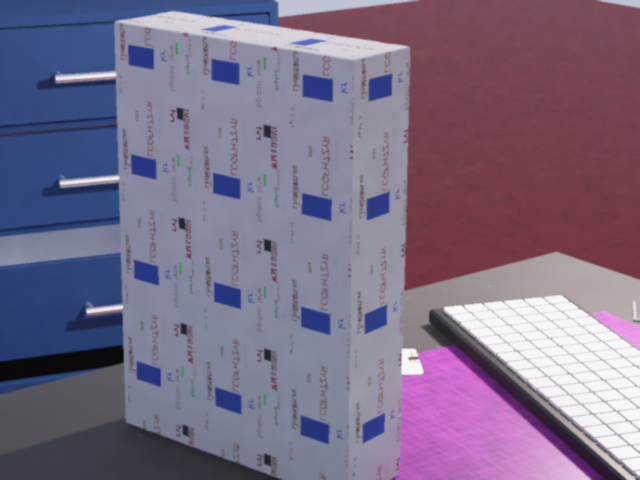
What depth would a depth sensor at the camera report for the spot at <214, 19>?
around 113.1 centimetres
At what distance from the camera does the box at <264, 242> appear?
around 107.8 centimetres
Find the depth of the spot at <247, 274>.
around 109.5 centimetres
